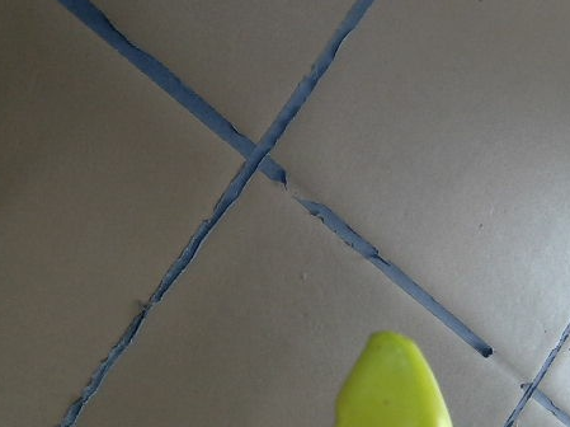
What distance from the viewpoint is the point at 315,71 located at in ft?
1.173

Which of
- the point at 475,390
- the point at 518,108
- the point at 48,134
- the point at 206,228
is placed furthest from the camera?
the point at 475,390

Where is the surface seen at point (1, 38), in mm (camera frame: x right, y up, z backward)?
(-128, 79, -270)

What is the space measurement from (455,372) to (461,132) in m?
0.208

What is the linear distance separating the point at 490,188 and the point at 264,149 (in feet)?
0.682

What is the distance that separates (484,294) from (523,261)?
0.165 ft

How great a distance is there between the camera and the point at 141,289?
1.100 feet

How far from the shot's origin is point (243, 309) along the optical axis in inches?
14.71

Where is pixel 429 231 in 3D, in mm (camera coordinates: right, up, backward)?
(109, -14, -443)

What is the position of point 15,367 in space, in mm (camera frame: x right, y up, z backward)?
(-141, -81, -310)

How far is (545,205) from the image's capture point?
50.7 cm

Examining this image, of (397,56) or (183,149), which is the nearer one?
(183,149)

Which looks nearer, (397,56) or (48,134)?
(48,134)

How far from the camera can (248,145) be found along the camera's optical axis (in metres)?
0.347

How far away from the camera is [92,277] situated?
1.046ft

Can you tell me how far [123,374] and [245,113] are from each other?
16.7cm

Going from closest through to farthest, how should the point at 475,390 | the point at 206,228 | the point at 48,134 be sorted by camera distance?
1. the point at 48,134
2. the point at 206,228
3. the point at 475,390

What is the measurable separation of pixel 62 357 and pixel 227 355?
0.102m

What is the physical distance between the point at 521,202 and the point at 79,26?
1.202 feet

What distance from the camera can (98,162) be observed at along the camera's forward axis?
0.305 m

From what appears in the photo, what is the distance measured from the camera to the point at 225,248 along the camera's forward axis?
1.168 ft

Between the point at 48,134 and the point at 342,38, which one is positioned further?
the point at 342,38

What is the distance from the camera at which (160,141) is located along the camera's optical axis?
0.320 meters
